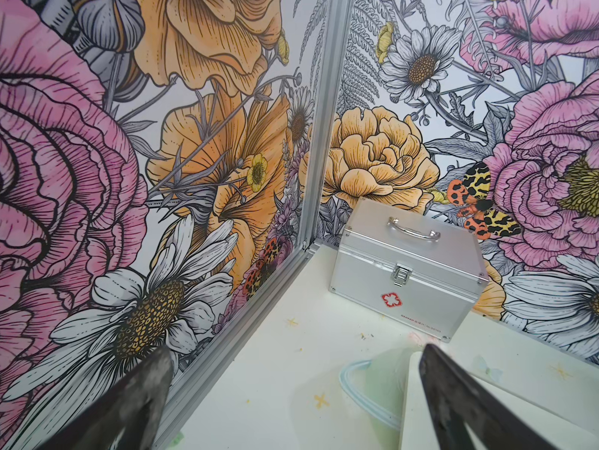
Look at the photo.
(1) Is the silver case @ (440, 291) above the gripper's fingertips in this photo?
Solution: yes
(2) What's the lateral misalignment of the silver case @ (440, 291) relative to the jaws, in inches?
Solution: 10.0 to the right
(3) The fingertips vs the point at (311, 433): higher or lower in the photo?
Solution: higher
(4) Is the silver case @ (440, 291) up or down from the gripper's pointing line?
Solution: down
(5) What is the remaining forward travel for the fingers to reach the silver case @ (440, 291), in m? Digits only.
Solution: 0.285
